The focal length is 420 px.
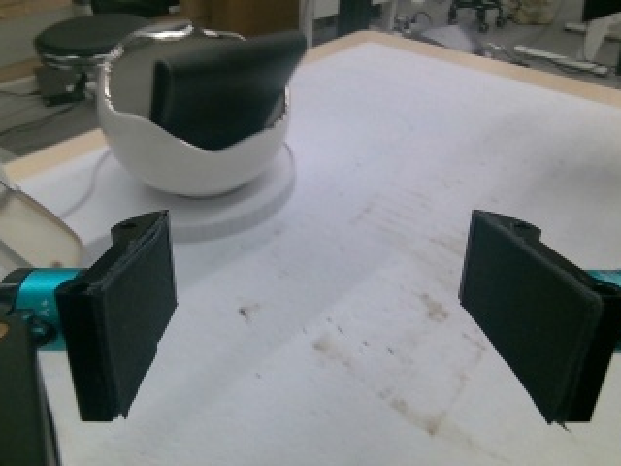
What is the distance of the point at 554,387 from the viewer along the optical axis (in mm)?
78

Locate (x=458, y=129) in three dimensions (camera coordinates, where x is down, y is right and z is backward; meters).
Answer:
(-0.107, 0.151, -0.442)

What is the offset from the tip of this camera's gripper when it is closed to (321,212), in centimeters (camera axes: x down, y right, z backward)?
(-2.2, 0.5, -21.6)

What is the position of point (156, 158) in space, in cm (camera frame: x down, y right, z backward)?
(-4.7, -9.8, -26.0)

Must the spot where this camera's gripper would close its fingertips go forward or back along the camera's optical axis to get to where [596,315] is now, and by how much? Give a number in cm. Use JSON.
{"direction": "back", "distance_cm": 4.3}

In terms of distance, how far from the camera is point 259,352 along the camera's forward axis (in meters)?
0.233

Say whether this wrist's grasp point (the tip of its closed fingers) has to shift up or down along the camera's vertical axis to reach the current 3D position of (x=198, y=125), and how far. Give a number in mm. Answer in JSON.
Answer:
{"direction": "up", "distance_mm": 72}

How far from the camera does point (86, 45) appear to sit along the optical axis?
0.962 meters

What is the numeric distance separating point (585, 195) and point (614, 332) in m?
0.342

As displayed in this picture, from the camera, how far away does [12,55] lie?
1454 millimetres

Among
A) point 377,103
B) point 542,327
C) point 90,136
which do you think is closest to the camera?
point 542,327

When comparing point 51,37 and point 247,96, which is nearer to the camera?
point 247,96

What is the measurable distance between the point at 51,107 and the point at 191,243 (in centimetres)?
198.3

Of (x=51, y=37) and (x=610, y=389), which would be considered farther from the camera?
(x=51, y=37)

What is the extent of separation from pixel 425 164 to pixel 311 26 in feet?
7.111

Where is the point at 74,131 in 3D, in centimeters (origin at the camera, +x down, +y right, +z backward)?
(-43.0, -99.4, -169.5)

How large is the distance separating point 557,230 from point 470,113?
0.192 meters

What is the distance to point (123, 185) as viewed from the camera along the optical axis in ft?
1.055

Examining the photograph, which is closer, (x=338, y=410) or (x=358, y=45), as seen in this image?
(x=338, y=410)

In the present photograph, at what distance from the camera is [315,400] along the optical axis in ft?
0.701

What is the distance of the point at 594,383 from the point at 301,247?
23.2 cm

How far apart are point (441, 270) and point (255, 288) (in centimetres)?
12.5

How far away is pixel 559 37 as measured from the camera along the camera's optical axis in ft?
8.352

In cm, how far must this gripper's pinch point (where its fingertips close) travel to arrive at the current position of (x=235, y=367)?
13.7

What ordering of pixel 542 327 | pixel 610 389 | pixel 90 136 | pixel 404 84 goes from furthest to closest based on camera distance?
pixel 404 84, pixel 90 136, pixel 610 389, pixel 542 327

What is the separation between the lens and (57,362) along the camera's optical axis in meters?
0.219

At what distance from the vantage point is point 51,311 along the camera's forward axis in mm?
72
